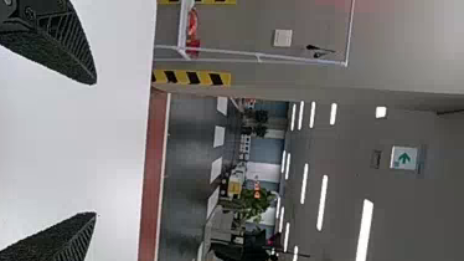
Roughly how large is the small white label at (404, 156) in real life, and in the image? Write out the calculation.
Actual size ≈ 22.6 cm
Endpoints: (404, 147), (404, 169)
Size in the image = 169 - 147 = 22 px
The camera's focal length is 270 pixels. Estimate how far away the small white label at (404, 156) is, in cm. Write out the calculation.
Distance from the camera = focal length * actual size / size in the image = 270 * 22.6 / 22 = 277.4 cm
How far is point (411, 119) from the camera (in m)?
2.941
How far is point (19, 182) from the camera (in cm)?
32.8
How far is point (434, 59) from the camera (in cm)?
180.8
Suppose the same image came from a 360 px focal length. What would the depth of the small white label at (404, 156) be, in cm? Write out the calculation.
Distance from the camera = focal length * actual size / size in the image = 360 * 22.6 / 22 = 369.8 cm
